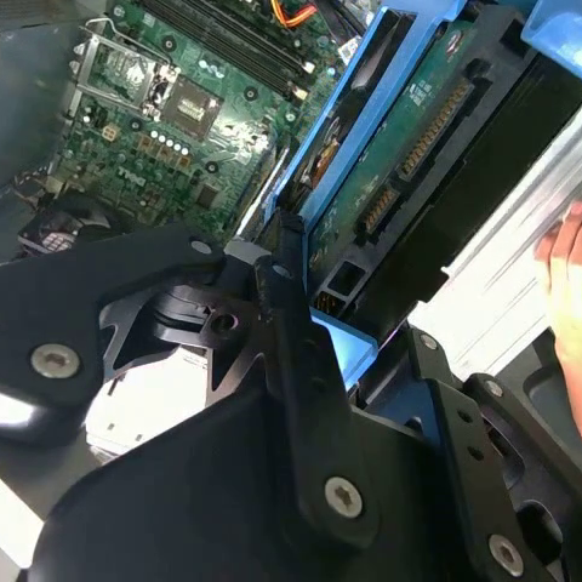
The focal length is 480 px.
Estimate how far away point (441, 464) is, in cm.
8.2
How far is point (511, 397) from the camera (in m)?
0.118
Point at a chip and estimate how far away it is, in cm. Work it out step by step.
Position in the image: (193, 108)
Edges: (170, 95), (214, 121)
Size in the image = √((214 - 170)² + (121 - 95)²) = 51 px
Actual size ≈ 4.1 cm
Depth = focal length · actual size / size in the image = 480 · 4.1 / 51 = 38.6 cm
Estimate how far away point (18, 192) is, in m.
0.386
